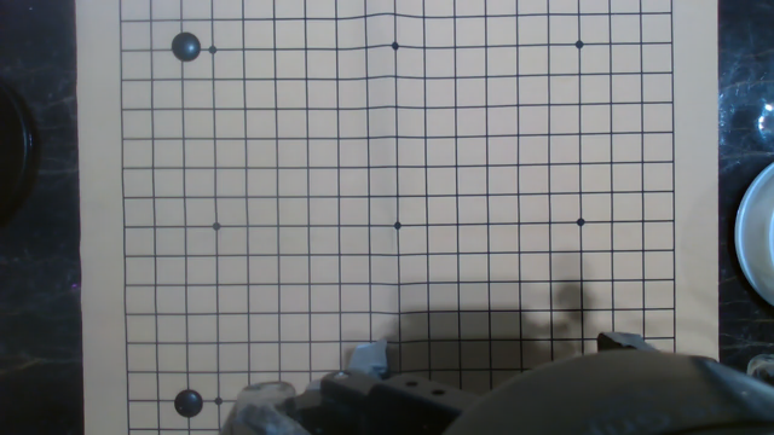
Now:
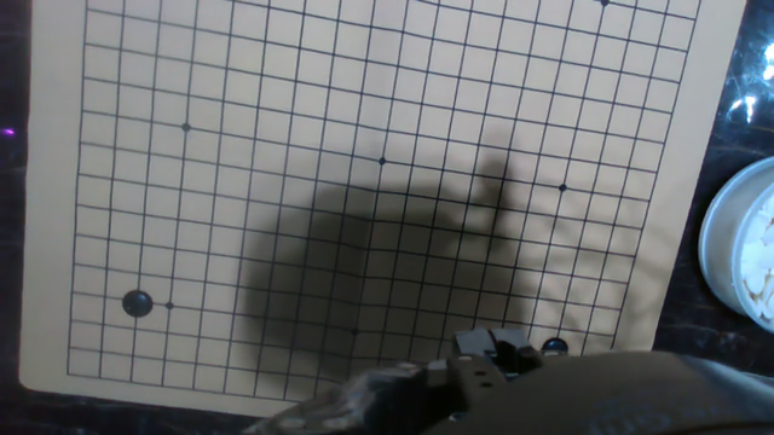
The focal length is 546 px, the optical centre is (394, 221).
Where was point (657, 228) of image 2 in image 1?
[689, 247]
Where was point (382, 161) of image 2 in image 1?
[398, 225]
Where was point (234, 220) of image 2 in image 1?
[268, 306]
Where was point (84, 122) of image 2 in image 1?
[126, 237]
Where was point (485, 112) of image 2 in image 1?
[488, 164]
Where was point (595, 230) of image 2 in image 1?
[625, 259]
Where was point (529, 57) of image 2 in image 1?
[518, 106]
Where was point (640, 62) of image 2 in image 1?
[628, 91]
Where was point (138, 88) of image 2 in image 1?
[171, 199]
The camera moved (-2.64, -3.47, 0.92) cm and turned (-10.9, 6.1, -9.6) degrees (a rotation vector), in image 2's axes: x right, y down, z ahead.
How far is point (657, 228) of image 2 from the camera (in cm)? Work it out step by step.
Same point in image 1: (689, 247)
Lens distortion: small
Corrected for the turn = (689, 247) rotated by (10.9, -6.1, 9.6) degrees = (619, 186)
Parallax in y = 186 - 228 = -42 px
Pixels from centre = 186 - 221 = -35 px
Depth = (focal length * move down - pixels from centre * move ahead) / parallax = (546 * (-3.47) - (-35) * 0.92) / (-42) = (-1894.62 - (-32.2)) / (-42) = -1862.42 / (-42) = 44.3 cm
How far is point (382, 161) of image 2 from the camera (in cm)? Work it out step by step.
Same point in image 1: (398, 225)
Lens distortion: small
Corrected for the turn = (398, 225) rotated by (10.9, -6.1, 9.6) degrees = (347, 116)
Parallax in y = 116 - 161 = -45 px
Pixels from centre = 116 - 221 = -105 px
Depth = (focal length * move down - pixels from centre * move ahead) / parallax = (546 * (-3.47) - (-105) * 0.92) / (-45) = (-1894.62 - (-96.6)) / (-45) = -1798.02 / (-45) = 40.0 cm
